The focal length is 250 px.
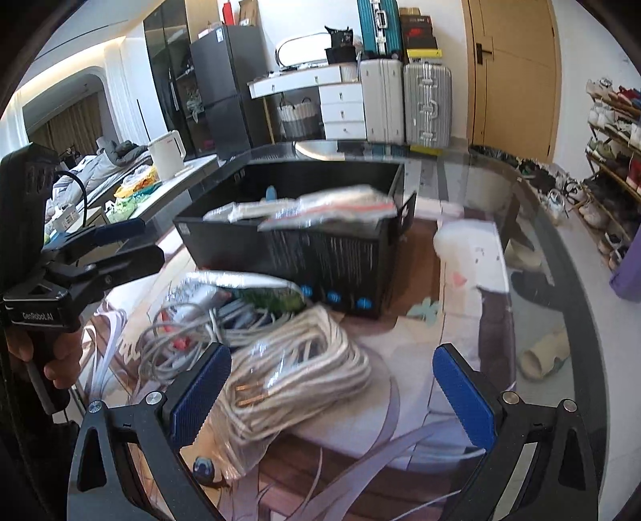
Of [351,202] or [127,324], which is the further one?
[127,324]

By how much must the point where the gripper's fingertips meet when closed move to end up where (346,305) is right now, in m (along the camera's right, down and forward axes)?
(0.009, -0.017, 0.044)

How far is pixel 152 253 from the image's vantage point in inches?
4.58

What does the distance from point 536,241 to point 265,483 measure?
1.162 ft

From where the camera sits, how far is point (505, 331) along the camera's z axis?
151mm

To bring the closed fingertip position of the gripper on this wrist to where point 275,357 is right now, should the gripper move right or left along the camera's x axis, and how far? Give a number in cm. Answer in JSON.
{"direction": "left", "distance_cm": 3.3}

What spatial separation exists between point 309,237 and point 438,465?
0.15 metres

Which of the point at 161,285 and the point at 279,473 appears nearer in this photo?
the point at 279,473

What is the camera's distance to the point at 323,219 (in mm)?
131

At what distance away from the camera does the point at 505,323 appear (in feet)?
0.51

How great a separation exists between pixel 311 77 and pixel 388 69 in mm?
599

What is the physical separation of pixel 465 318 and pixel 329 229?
0.399 ft

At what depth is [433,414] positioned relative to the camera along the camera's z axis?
12.2 cm

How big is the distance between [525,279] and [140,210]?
1101mm

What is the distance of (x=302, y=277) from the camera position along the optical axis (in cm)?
16.7

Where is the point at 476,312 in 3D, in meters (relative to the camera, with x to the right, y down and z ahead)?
(0.112, 0.027, 0.168)

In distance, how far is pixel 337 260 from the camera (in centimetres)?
14.4

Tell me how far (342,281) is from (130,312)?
0.796 ft

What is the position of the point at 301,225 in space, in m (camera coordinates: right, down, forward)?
(-0.017, -0.029, 0.133)

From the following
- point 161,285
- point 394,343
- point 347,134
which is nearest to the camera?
point 394,343

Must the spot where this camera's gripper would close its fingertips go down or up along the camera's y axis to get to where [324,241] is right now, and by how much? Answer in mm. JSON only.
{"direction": "up", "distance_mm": 56}

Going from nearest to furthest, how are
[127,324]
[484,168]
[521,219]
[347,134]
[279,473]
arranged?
[279,473] → [127,324] → [521,219] → [484,168] → [347,134]

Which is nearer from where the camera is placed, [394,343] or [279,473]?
[279,473]

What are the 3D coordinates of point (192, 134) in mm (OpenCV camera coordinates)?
(-1623, -1658, 2141)

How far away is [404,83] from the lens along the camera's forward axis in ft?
4.19

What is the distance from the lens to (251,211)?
0.544 feet

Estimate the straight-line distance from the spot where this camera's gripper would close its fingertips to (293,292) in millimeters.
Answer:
40
